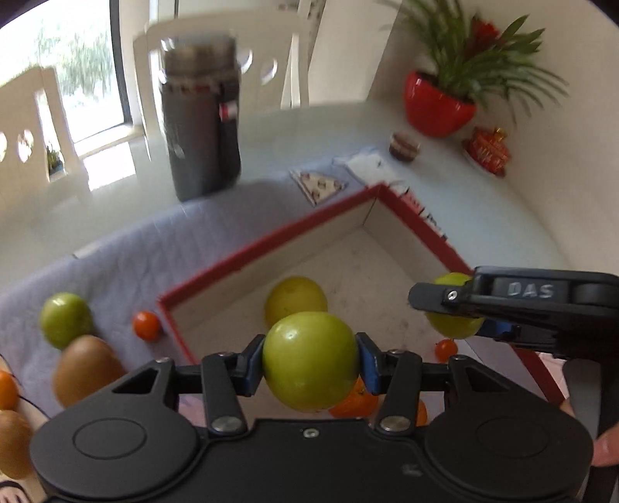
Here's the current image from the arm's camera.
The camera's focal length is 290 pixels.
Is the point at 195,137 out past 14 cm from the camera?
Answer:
yes
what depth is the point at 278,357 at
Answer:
11.5 cm
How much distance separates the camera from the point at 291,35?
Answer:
46.5 cm
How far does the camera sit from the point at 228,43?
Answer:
17.9 cm
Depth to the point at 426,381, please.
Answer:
9.0 cm
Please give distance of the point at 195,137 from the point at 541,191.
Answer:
64.9 cm
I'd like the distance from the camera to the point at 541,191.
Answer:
45.6 cm
